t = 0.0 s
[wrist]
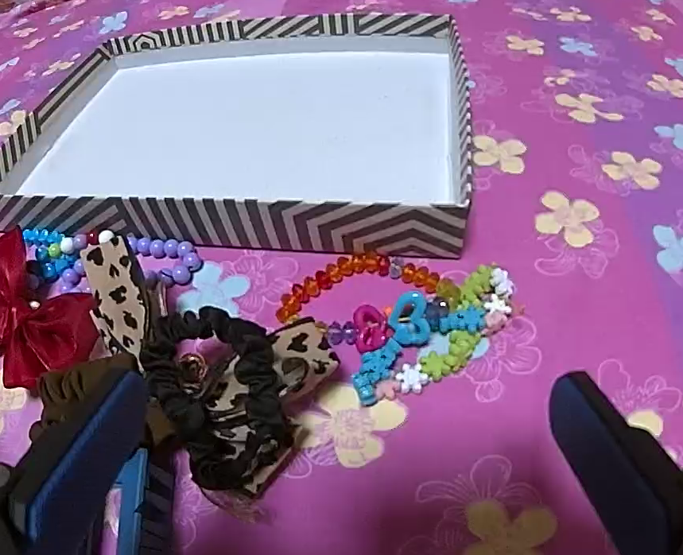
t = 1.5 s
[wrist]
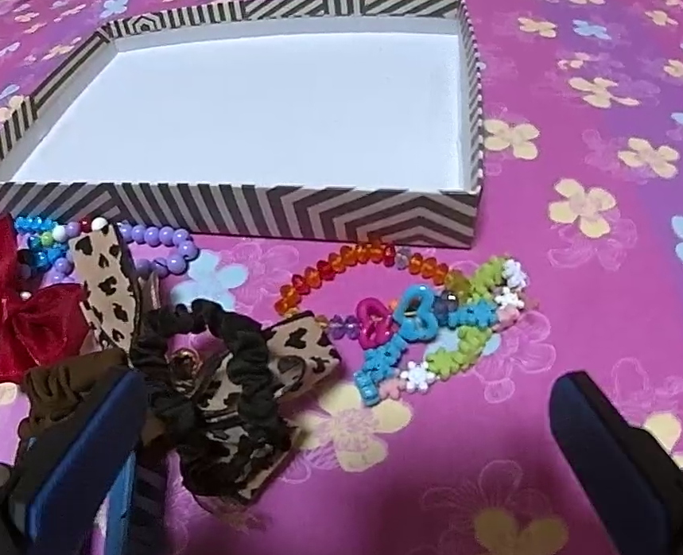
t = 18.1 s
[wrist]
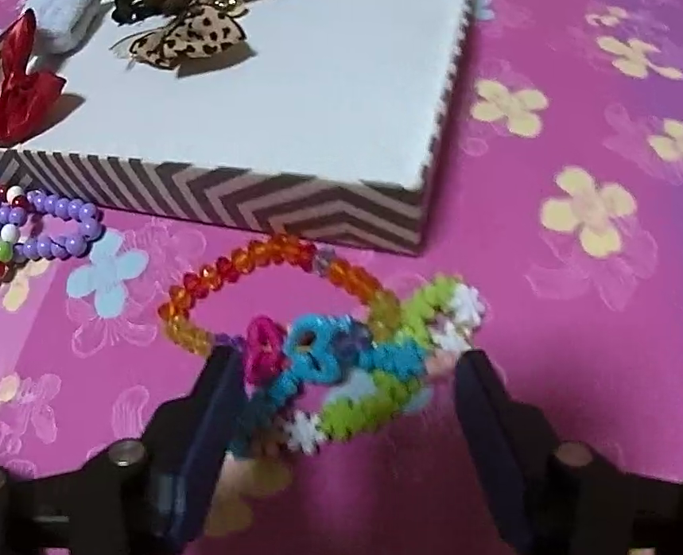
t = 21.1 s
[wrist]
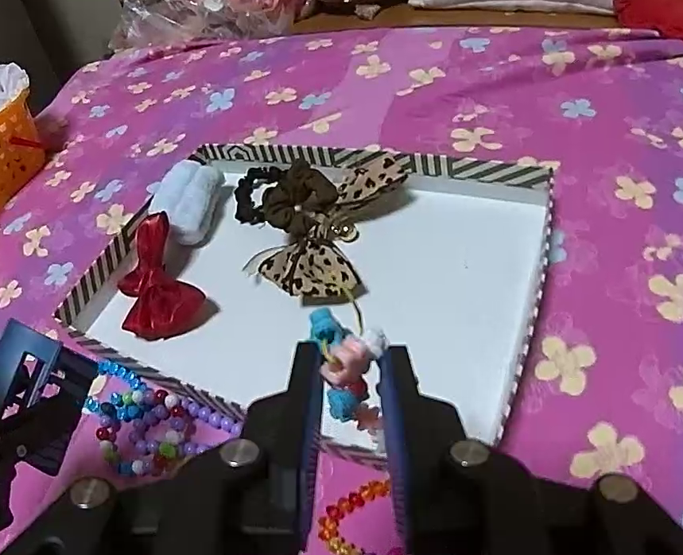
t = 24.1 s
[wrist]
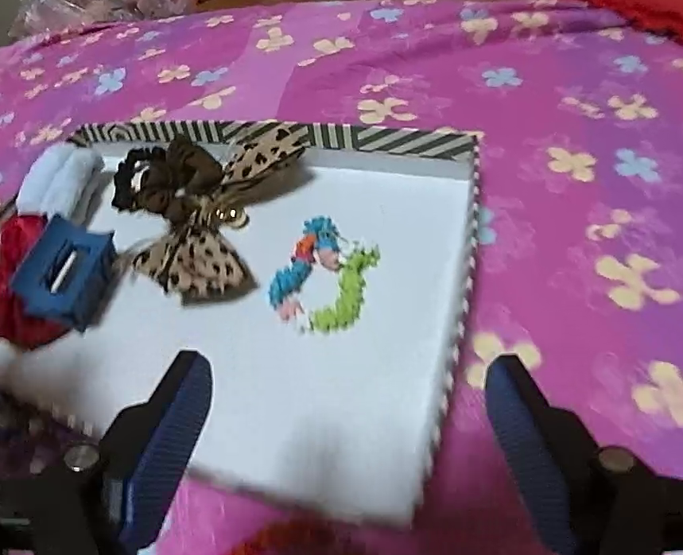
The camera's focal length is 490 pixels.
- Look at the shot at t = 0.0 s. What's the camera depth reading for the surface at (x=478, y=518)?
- 160 millimeters
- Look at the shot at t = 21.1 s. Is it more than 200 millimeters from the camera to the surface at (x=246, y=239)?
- yes
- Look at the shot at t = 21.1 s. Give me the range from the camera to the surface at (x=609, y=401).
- 237 millimeters
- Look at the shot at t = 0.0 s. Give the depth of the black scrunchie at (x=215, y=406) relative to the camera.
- 177 millimeters
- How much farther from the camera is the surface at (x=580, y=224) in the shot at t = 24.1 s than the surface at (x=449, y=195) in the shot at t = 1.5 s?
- 79 millimeters
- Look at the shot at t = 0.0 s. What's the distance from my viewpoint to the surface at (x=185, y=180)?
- 294 millimeters
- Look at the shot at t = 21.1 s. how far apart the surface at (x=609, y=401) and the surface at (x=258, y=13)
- 846 millimeters
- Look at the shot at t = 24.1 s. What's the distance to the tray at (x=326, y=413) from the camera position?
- 218 millimeters
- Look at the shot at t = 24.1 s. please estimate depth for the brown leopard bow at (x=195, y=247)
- 269 millimeters
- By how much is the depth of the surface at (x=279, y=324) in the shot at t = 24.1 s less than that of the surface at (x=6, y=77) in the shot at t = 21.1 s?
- 292 millimeters
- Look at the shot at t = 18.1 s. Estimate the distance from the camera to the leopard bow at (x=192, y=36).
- 244 millimeters
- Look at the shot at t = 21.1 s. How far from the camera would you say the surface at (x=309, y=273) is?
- 333 millimeters
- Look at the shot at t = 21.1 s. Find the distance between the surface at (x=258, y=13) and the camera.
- 795 millimeters
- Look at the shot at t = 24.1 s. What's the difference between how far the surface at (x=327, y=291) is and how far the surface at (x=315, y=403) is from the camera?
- 41 millimeters
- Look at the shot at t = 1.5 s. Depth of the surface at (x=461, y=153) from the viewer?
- 256 millimeters
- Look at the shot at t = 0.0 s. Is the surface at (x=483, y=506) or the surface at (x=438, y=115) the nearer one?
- the surface at (x=483, y=506)
